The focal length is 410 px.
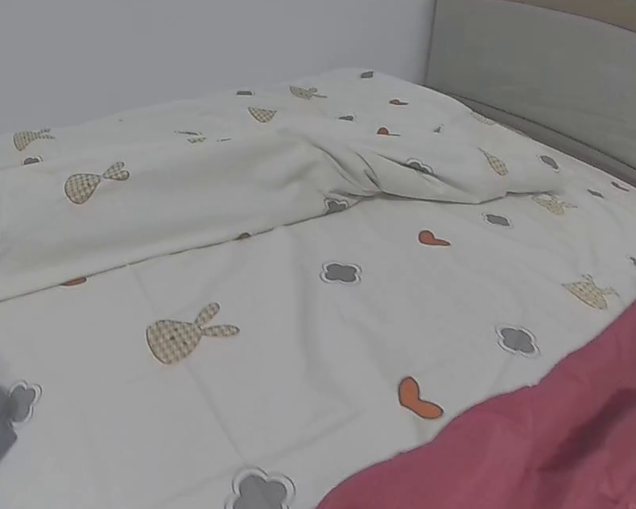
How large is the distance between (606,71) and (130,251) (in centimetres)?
108.1

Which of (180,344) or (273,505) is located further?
(180,344)

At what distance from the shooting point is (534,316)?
1.333 ft

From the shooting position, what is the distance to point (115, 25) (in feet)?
2.582

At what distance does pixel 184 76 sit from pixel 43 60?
0.987 feet

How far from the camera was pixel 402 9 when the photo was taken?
121.8 cm

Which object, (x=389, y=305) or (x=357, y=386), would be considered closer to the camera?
(x=357, y=386)

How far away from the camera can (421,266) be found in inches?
18.73

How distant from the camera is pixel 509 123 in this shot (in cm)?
114.9

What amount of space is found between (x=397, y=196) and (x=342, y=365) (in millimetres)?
364

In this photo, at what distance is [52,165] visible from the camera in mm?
530

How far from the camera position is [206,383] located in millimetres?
312

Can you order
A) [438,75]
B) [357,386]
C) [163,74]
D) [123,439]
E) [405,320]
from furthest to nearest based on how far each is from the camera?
[438,75] → [163,74] → [405,320] → [357,386] → [123,439]

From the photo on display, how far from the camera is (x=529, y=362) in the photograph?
1.141 ft

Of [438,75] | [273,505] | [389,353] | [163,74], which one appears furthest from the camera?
[438,75]

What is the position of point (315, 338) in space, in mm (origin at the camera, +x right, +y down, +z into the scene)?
(-2, 73, 361)

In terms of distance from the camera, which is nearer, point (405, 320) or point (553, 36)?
point (405, 320)

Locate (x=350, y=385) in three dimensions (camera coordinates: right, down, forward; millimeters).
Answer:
(26, 102, 314)

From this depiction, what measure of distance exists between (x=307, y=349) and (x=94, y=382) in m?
0.186

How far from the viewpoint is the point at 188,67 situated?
0.915m

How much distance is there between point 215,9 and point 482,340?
90.9cm

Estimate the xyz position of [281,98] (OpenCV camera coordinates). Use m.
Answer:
(-0.078, -0.344, 0.916)
